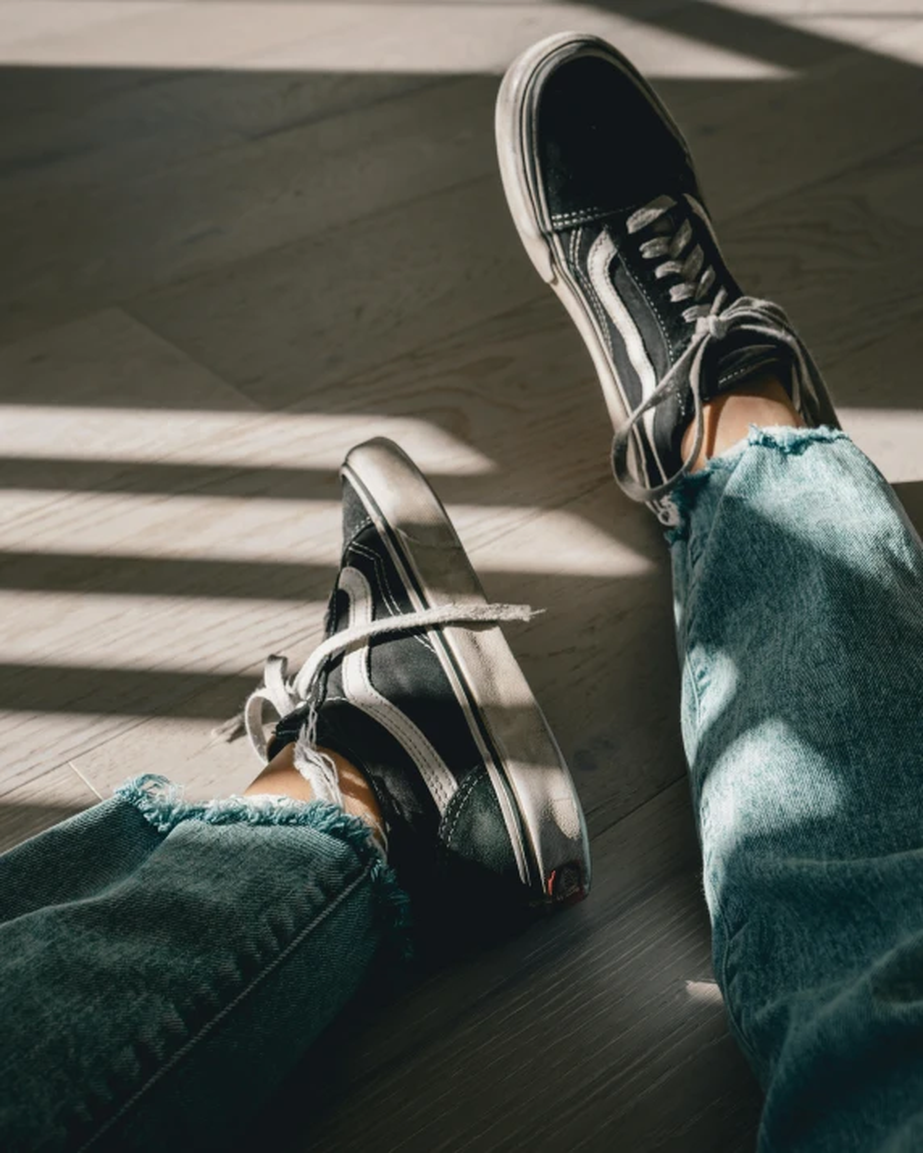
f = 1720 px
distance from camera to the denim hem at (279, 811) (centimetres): 76.6
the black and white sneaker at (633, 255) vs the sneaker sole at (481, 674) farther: black and white sneaker
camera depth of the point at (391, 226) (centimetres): 125.1
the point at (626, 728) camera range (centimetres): 91.3
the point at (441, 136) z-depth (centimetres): 135.2
